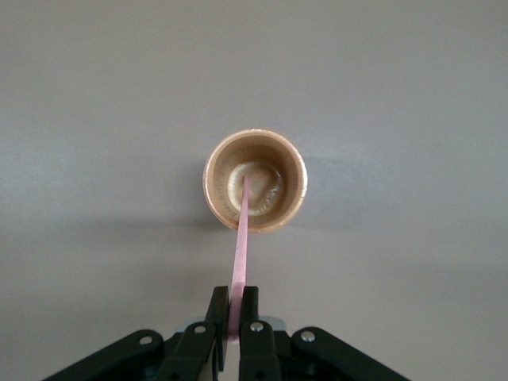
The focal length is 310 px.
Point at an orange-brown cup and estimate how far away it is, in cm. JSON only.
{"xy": [259, 154], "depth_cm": 27.5}
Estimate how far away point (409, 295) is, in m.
0.352
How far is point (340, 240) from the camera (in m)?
0.353
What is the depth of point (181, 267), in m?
0.355
